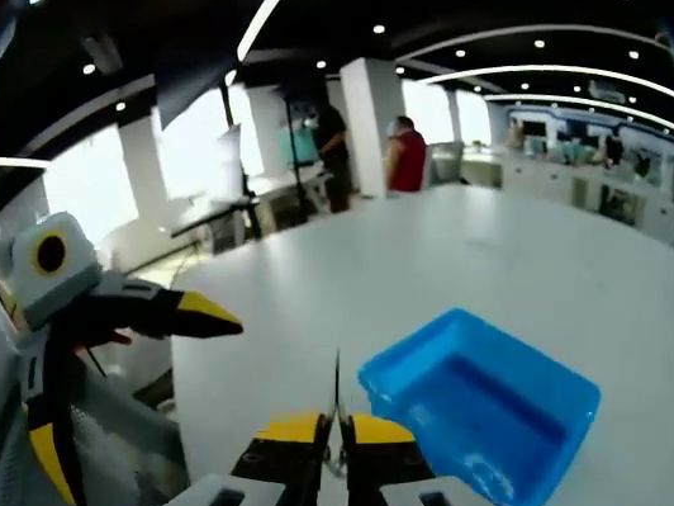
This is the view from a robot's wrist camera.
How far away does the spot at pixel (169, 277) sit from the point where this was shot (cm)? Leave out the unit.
269.2
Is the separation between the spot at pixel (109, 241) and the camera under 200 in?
Yes.
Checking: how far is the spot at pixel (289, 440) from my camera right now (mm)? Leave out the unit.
69
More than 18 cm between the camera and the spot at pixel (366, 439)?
No.
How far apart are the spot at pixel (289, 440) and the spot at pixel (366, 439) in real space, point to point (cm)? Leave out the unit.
2.5
